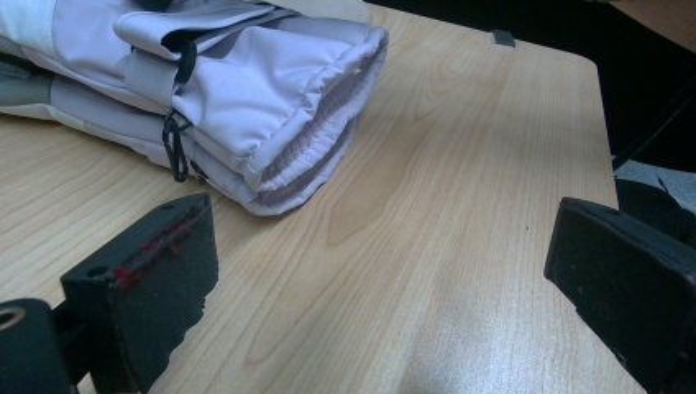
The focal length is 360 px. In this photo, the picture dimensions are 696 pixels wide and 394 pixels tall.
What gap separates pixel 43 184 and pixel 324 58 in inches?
5.74

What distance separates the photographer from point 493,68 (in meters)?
0.337

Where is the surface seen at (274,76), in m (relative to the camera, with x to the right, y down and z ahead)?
(-0.030, -0.049, 0.145)

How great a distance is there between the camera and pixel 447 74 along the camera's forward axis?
312 mm

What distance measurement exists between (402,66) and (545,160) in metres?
0.149

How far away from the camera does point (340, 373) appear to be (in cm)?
11.9

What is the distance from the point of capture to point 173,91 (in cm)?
14.0

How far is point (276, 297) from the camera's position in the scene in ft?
0.451

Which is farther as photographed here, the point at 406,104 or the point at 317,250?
the point at 406,104

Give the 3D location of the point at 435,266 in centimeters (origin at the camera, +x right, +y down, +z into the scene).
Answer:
(3.9, 3.1, 15.7)

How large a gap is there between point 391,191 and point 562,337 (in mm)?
99

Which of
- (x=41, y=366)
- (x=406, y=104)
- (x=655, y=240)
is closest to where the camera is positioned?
(x=41, y=366)

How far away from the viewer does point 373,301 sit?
14.1 cm

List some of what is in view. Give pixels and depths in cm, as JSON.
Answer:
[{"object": "lilac-and-white ski gloves", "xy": [248, 107], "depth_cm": 13.6}]

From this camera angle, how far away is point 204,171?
0.157 metres

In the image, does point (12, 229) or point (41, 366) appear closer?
point (41, 366)

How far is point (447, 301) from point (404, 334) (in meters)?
0.024

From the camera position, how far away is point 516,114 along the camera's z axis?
27.3 cm
